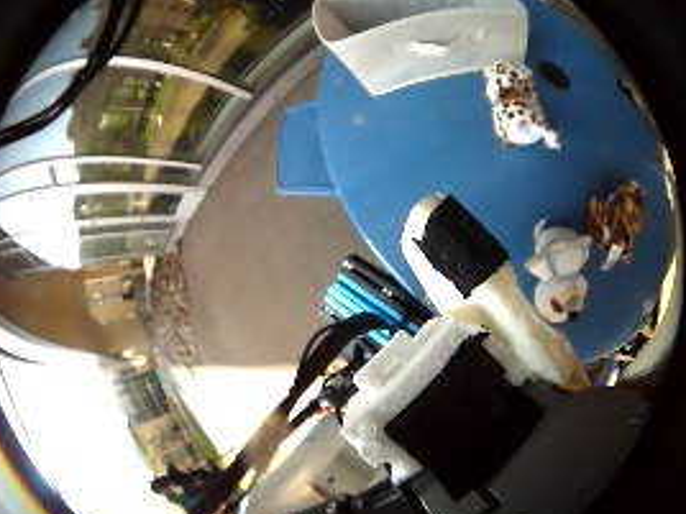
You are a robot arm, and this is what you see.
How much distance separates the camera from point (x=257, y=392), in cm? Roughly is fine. 209 centimetres
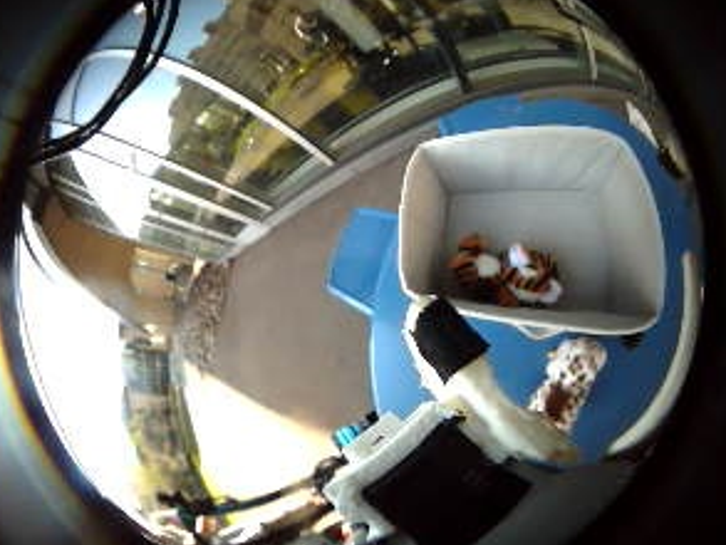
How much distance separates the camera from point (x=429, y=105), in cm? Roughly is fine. 98 centimetres
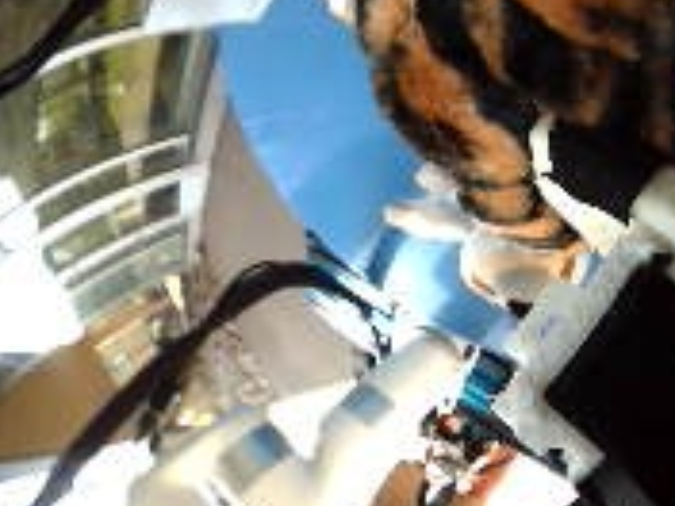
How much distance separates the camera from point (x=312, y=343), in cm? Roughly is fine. 254 centimetres
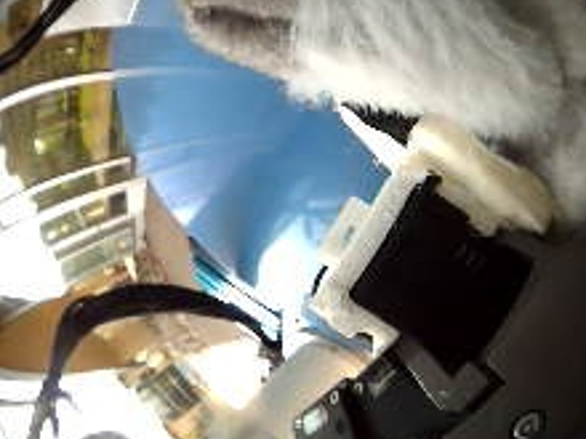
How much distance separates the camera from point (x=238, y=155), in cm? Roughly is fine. 13 centimetres
